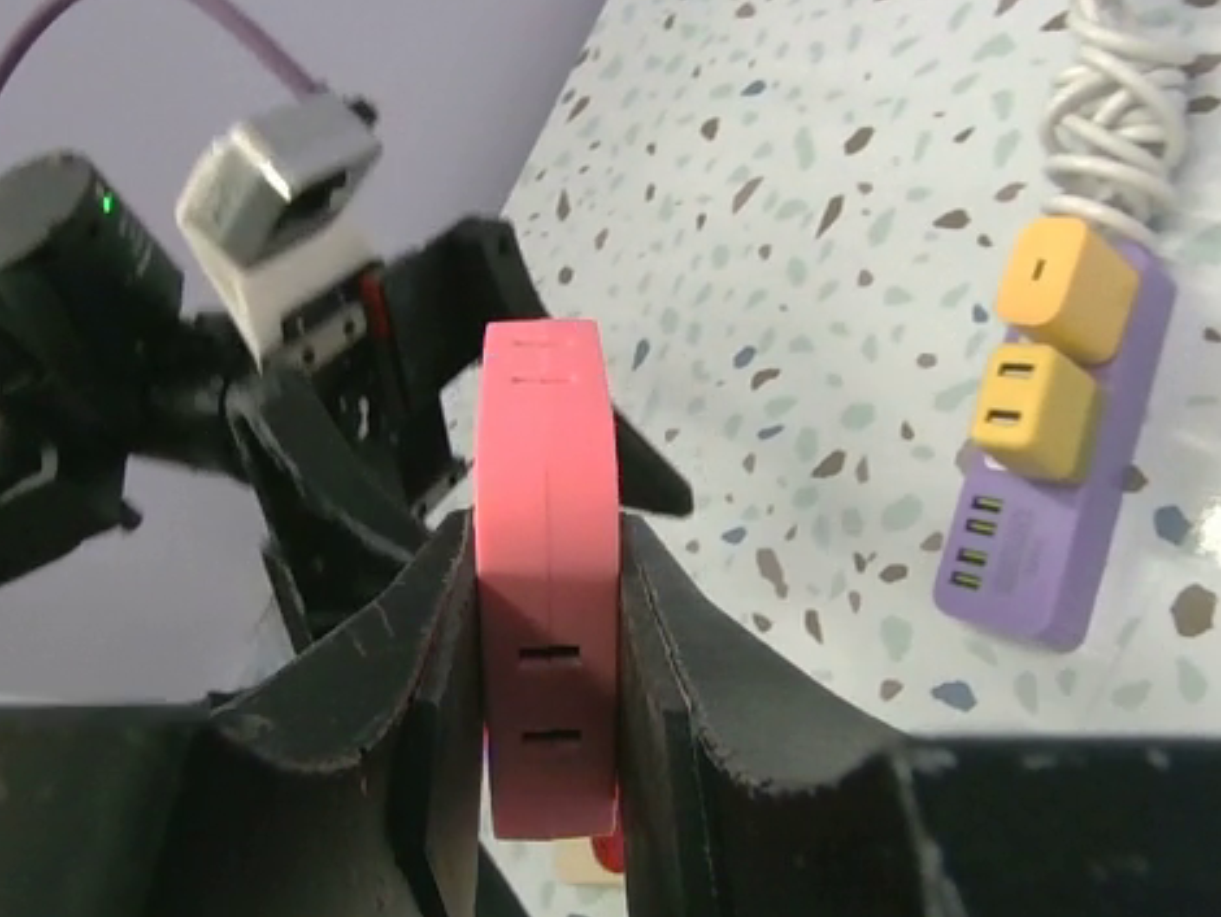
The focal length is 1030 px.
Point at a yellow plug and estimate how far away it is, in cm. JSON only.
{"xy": [1069, 284], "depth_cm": 36.0}
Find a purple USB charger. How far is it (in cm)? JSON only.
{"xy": [1040, 536], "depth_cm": 38.2}
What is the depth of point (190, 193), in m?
0.282
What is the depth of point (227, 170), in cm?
27.1
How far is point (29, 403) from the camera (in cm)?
34.0
